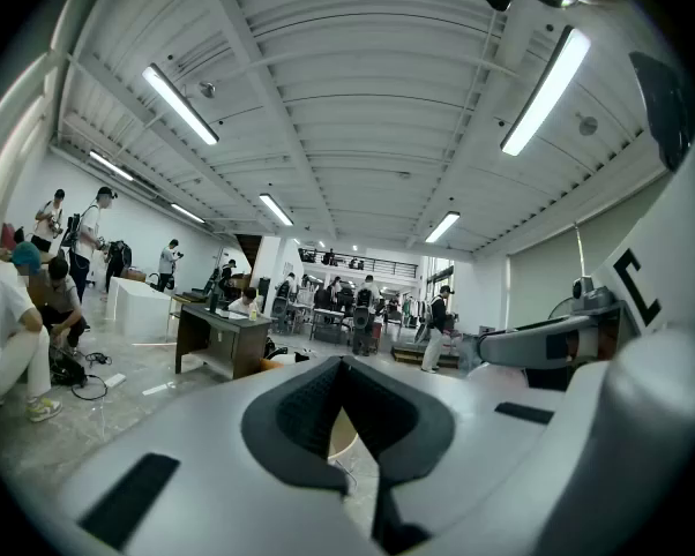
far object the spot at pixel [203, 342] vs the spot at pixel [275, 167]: spot at pixel [275, 167]
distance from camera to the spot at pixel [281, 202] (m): 3.32
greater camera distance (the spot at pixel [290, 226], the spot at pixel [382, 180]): spot at pixel [290, 226]
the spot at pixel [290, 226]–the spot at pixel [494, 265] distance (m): 5.20
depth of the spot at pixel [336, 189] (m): 2.69
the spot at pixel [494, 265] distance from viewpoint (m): 3.25
